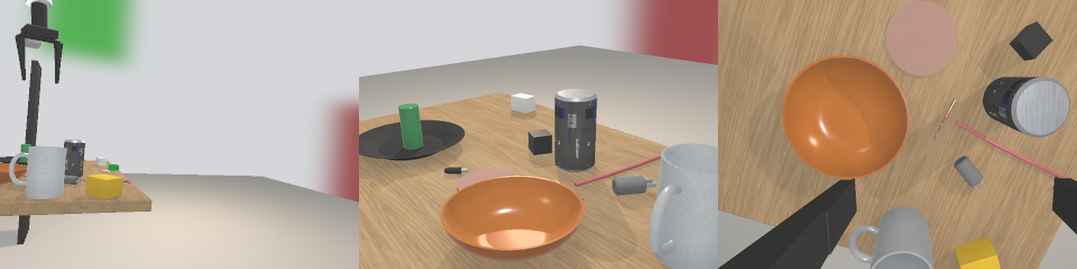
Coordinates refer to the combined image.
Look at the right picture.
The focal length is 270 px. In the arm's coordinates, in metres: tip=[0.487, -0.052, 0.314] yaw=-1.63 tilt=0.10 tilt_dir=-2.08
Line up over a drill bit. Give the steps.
Drill bit: at (944, 118)
Going straight down, the gripper lands at: (921, 111)
Error right in the picture: about 0.036 m
Error up in the picture: about -0.011 m
Picture right, in the arm's axes = (cos(yaw), sin(yaw)) = (cos(-1.63), sin(-1.63)) = (-0.059, -0.998)
Picture up, in the arm's axes = (-sin(yaw), cos(yaw)) = (0.998, -0.059)
Move = error right * picture right + error up * picture up = 0.036 * (-0.059, -0.998) + (-0.011) * (0.998, -0.059) = (-0.013, -0.035) m
Target = tip + move = (0.487, -0.052) + (-0.013, -0.035) = (0.474, -0.087) m
Distance to move = sqrt((-0.013)^2 + (-0.035)^2) = 0.037 m
Lined up to begin with (within 0.02 m)? 0.037 >= 0.02, so no
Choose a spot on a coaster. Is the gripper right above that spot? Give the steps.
Coaster: at (921, 38)
Going straight down, the gripper lands at: (921, 111)
Error right in the picture: about 0.004 m
Error up in the picture: about 0.102 m
Picture right, in the arm's axes = (cos(yaw), sin(yaw)) = (cos(-1.63), sin(-1.63)) = (-0.059, -0.998)
Picture up, in the arm's axes = (-sin(yaw), cos(yaw)) = (0.998, -0.059)
Move = error right * picture right + error up * picture up = 0.004 * (-0.059, -0.998) + 0.102 * (0.998, -0.059) = (0.102, -0.010) m
Target = tip + move = (0.487, -0.052) + (0.102, -0.010) = (0.589, -0.062) m
Distance to move = sqrt(0.102^2 + (-0.010)^2) = 0.102 m
Lined up (within 0.02 m)? 0.102 >= 0.02, so no
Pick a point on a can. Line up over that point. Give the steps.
Can: at (1028, 104)
Going straight down, the gripper lands at: (921, 111)
Error right in the picture: about 0.109 m
Error up in the picture: about 0.020 m
Picture right, in the arm's axes = (cos(yaw), sin(yaw)) = (cos(-1.63), sin(-1.63)) = (-0.059, -0.998)
Picture up, in the arm's axes = (-sin(yaw), cos(yaw)) = (0.998, -0.059)
Move = error right * picture right + error up * picture up = 0.109 * (-0.059, -0.998) + 0.020 * (0.998, -0.059) = (0.014, -0.110) m
Target = tip + move = (0.487, -0.052) + (0.014, -0.110) = (0.501, -0.162) m
Distance to move = sqrt(0.014^2 + (-0.110)^2) = 0.111 m
Lined up to begin with (within 0.02 m)? 0.111 >= 0.02, so no
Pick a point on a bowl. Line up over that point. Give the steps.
Bowl: at (845, 117)
Going straight down, the gripper lands at: (921, 111)
Error right in the picture: about -0.109 m
Error up in the picture: about -0.004 m
Picture right, in the arm's axes = (cos(yaw), sin(yaw)) = (cos(-1.63), sin(-1.63)) = (-0.059, -0.998)
Picture up, in the arm's axes = (-sin(yaw), cos(yaw)) = (0.998, -0.059)
Move = error right * picture right + error up * picture up = -0.109 * (-0.059, -0.998) + (-0.004) * (0.998, -0.059) = (0.002, 0.109) m
Target = tip + move = (0.487, -0.052) + (0.002, 0.109) = (0.489, 0.057) m
Distance to move = sqrt(0.002^2 + 0.109^2) = 0.109 m
Lined up to begin with (within 0.02 m)? 0.109 >= 0.02, so no
